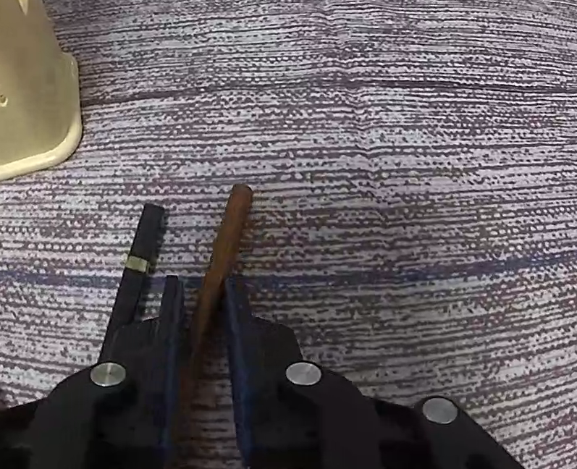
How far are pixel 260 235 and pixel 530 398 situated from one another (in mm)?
104

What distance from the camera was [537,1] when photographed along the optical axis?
0.20 meters

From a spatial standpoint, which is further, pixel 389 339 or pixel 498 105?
pixel 498 105

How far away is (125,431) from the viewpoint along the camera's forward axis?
0.07 m

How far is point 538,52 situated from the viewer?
7.04 inches

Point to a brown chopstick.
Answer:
(226, 237)

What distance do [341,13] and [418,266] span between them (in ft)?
0.40

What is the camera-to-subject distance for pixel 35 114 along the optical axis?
5.04 inches

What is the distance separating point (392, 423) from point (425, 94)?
13.0 cm

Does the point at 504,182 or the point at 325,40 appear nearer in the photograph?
the point at 504,182

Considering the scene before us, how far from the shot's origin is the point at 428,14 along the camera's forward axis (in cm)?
18.7

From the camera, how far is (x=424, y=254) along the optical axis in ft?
0.45

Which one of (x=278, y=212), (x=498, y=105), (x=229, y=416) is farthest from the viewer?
(x=498, y=105)

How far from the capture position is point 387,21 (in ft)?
0.60

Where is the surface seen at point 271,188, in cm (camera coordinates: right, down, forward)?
(-0.6, -1.5, 14.7)

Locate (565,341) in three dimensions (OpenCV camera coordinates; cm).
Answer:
(9.5, 3.8, 12.6)

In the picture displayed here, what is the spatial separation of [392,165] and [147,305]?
0.306 feet

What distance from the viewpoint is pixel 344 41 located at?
0.576 feet

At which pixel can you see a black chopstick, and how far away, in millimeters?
[140,258], 132 millimeters
